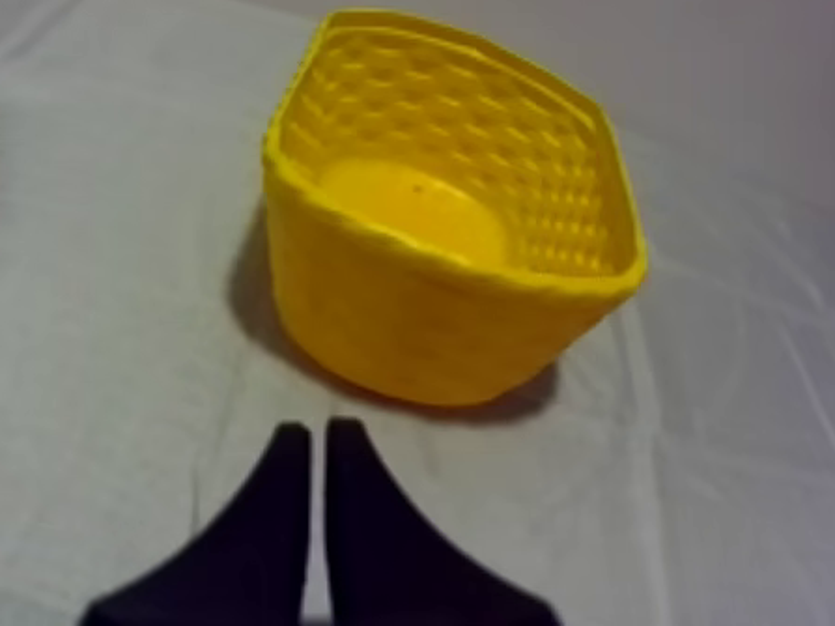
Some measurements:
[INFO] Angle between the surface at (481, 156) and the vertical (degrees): 12
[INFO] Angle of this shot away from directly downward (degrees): 47
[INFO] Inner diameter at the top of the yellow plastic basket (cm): 21.6
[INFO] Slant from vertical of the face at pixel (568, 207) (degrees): 14
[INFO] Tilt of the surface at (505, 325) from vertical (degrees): 7
